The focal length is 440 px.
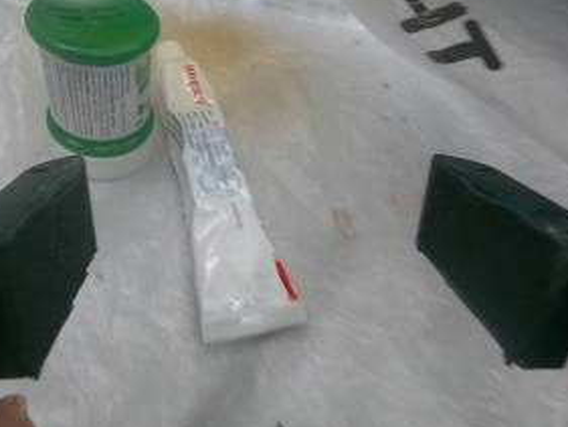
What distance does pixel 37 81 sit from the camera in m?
0.16

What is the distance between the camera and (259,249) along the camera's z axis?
0.482ft

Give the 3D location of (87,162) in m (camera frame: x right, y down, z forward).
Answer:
(-0.070, -0.018, 0.148)

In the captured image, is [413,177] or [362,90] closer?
[413,177]

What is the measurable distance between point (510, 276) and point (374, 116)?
0.511ft

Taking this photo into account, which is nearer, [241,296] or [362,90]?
[241,296]

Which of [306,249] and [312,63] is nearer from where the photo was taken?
[306,249]

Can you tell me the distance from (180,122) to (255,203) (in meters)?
0.04

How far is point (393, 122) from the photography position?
8.86 inches

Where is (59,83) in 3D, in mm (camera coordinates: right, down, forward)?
(-70, -40, 128)

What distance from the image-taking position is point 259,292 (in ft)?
0.46

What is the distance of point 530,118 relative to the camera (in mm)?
166

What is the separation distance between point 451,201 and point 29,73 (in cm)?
16.3

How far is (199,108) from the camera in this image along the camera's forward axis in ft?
0.56

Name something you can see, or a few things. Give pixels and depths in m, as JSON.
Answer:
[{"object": "white toothpaste tube", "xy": [227, 231], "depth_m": 0.146}, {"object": "green lid", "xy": [91, 19], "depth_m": 0.127}]

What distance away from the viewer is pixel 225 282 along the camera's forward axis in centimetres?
13.9

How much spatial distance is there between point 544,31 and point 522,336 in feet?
0.33

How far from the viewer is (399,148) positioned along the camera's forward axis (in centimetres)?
21.4
